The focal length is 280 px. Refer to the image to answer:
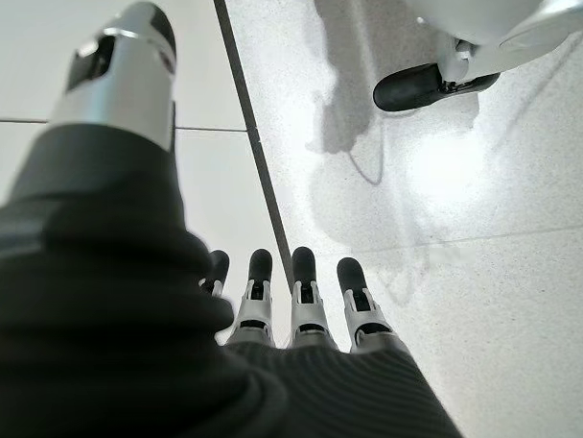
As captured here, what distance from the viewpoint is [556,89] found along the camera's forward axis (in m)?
0.46

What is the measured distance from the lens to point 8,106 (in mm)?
197

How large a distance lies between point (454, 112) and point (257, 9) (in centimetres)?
43.4

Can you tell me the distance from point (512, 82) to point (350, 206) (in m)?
0.33

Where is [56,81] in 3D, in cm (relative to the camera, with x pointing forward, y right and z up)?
(23.2, -20.8, 12.2)

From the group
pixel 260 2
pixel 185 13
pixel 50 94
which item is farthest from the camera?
pixel 260 2

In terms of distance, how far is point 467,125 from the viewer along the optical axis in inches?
20.49

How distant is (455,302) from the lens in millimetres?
572

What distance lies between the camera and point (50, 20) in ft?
0.76

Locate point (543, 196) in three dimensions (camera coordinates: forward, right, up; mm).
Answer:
(491, 408, 37)

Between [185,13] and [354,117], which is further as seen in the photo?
[354,117]

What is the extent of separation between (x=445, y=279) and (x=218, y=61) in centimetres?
58.0

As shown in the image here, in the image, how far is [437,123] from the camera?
539 millimetres

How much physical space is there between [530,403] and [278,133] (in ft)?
2.33

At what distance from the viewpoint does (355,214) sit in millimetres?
625

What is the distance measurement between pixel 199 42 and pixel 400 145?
401mm

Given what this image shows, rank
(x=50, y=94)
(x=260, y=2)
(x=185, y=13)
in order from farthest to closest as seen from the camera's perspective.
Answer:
1. (x=260, y=2)
2. (x=185, y=13)
3. (x=50, y=94)

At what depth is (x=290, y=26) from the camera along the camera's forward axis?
22.18 inches

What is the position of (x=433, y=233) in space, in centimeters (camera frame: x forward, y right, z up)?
(57.2, 27.3, -2.9)

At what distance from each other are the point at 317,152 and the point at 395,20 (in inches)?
10.29

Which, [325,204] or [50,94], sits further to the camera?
[325,204]

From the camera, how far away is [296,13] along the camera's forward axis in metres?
0.56

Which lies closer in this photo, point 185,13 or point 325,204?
point 185,13
